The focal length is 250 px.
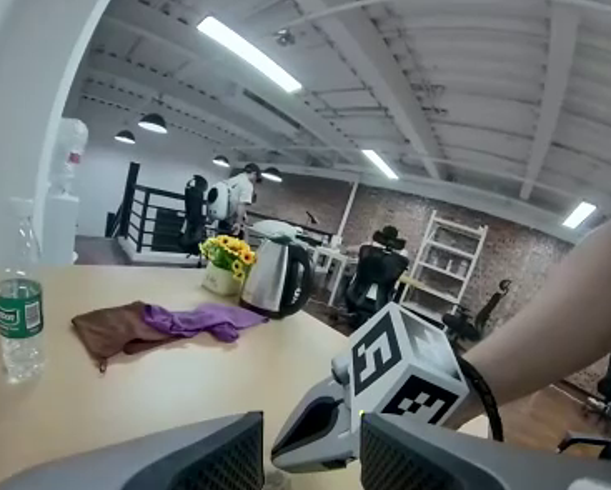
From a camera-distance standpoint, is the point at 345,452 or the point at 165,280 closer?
the point at 345,452

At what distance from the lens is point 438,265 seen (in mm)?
4515

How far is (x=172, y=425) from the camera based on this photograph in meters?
0.236

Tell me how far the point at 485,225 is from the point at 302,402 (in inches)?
199.67

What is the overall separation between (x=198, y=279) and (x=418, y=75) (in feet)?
10.277

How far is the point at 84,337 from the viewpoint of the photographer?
32.0 cm

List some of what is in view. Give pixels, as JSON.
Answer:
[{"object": "small clear cup", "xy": [275, 487]}]

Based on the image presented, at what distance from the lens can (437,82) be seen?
8.242 ft

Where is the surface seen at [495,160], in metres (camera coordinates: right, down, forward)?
(2.968, -1.458, 3.465)

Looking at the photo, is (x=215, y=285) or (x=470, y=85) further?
(x=470, y=85)

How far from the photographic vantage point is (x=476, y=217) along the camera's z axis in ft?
14.075

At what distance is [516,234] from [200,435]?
17.668 feet

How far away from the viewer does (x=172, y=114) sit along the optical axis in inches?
202.84

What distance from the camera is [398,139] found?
429.1 cm

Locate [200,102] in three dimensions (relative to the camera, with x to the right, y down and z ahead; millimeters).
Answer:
(-1951, -2768, 4455)

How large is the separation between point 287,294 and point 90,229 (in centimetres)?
583.1

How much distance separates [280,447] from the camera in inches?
7.84
